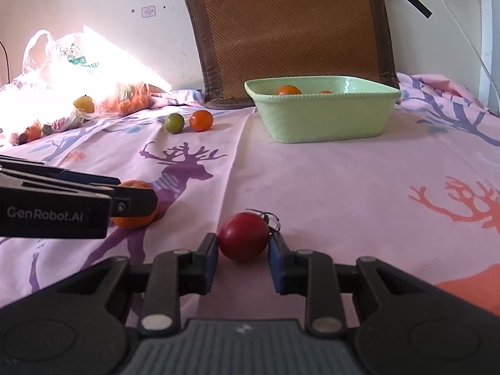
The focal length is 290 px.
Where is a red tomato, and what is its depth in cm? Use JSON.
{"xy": [243, 237], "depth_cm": 13.6}
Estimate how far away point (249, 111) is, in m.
0.44
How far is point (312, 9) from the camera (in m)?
0.47
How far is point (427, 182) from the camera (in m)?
0.20
